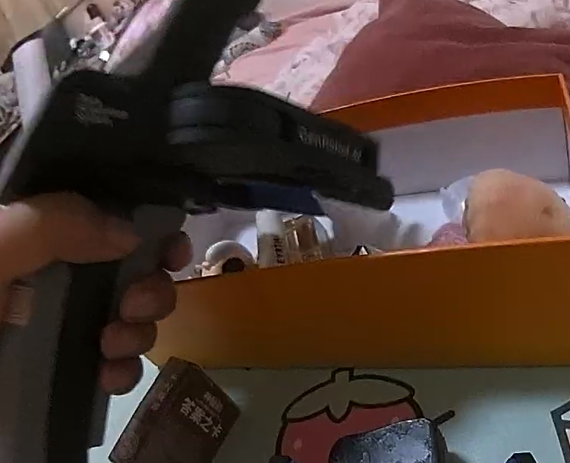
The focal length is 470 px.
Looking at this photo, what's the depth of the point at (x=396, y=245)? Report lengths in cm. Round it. It's about 25 cm away.
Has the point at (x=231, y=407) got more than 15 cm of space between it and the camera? yes
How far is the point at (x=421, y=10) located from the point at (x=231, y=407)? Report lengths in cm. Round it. ~40 cm
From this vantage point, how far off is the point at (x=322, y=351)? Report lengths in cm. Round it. Depth: 20 cm.
